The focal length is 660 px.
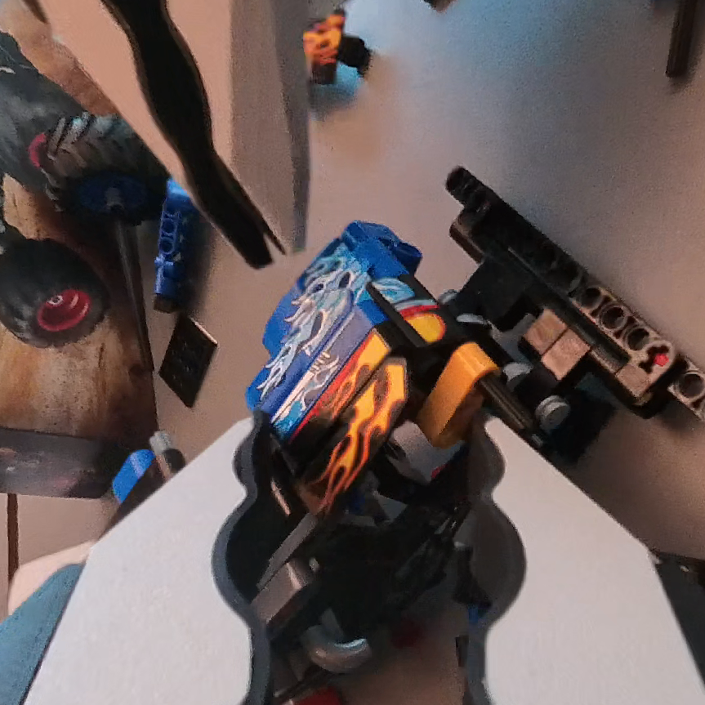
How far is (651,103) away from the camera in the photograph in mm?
176

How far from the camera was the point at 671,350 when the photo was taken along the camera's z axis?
5.75 inches

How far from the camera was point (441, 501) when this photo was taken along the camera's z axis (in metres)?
0.15

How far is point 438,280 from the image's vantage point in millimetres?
212

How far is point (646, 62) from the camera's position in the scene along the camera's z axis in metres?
0.18

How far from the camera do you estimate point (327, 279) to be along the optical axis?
6.08 inches

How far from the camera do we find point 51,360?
296mm

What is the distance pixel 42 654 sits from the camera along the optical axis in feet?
0.24
